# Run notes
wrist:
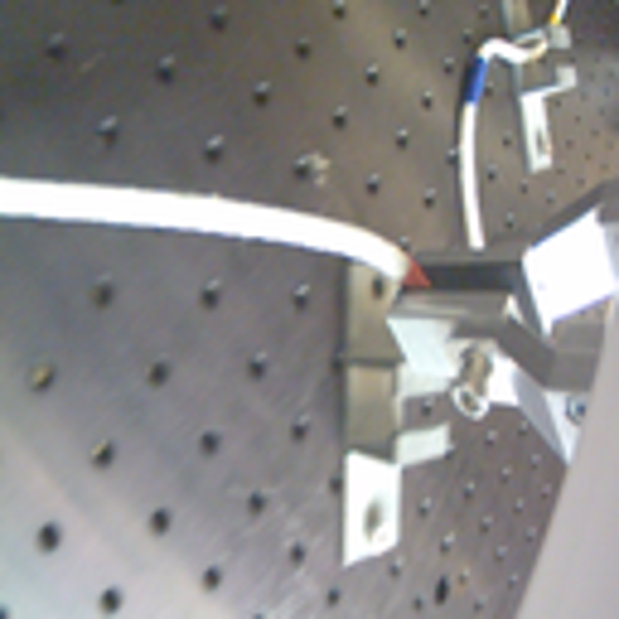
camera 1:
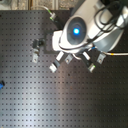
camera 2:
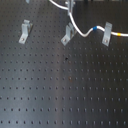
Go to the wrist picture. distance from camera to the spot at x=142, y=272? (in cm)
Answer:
14.8 centimeters
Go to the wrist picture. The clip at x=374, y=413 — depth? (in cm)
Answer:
20.1 centimeters
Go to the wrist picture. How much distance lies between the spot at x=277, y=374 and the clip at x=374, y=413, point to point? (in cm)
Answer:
4.6 centimeters
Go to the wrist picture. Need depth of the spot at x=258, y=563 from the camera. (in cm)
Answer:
17.3 centimeters
